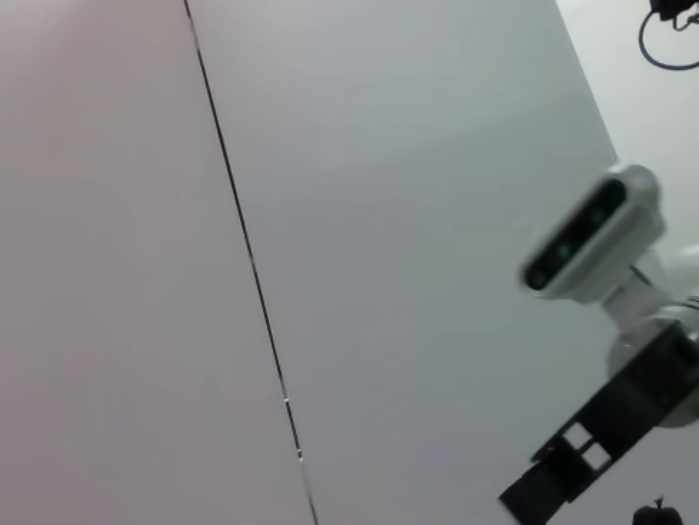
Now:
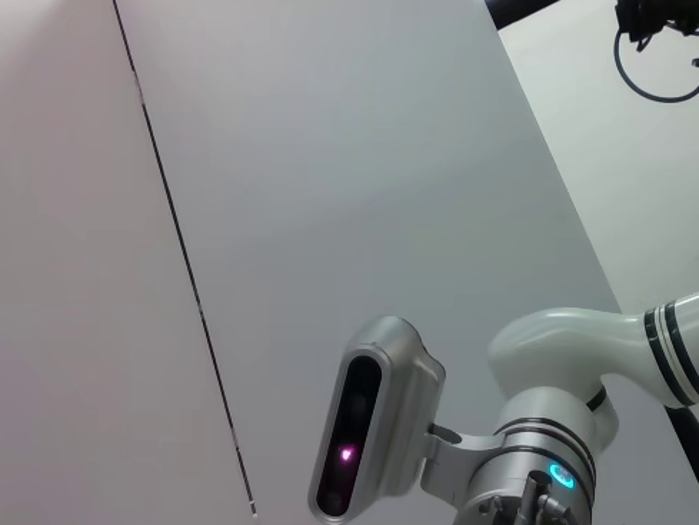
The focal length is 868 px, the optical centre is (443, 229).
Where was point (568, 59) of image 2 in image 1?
[622, 17]
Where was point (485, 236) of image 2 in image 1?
[529, 189]
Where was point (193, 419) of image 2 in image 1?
[243, 357]
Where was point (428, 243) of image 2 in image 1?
[472, 195]
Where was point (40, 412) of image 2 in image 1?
[101, 341]
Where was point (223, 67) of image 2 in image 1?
[277, 17]
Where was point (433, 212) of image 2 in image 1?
[479, 164]
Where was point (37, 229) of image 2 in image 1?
[99, 169]
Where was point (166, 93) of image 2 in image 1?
[221, 42]
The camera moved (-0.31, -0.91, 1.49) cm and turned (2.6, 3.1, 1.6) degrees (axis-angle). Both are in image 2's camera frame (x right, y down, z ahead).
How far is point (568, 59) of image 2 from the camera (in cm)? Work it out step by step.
Same point in image 1: (622, 17)
Lens distortion: small
Without the rotation = (622, 17) rotated by (-2.6, -3.1, -1.6) degrees = (567, 56)
Shift in y = 56 - 59 = -3 px, too small to triangulate
Depth ≈ 314.9 cm
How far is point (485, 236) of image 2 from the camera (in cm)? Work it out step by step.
Same point in image 1: (529, 189)
Lens distortion: small
Without the rotation = (529, 189) rotated by (-2.6, -3.1, -1.6) degrees = (481, 227)
Shift in y = 227 - 236 = -9 px, too small to triangulate
Depth ≈ 89.3 cm
